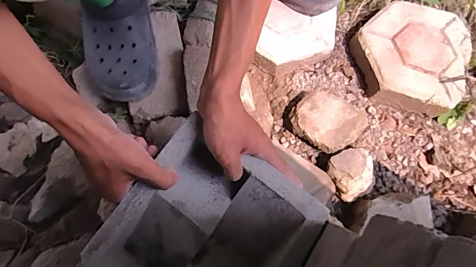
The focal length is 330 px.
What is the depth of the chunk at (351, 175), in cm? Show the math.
Endpoints: (351, 148), (351, 202)
Physical size ≈ 8.4 cm
Size in the image = 202 − 148 = 54 px
Depth = focal length × physical size ÷ size in the image = 330 × 8.4 ÷ 54 = 51.3 cm
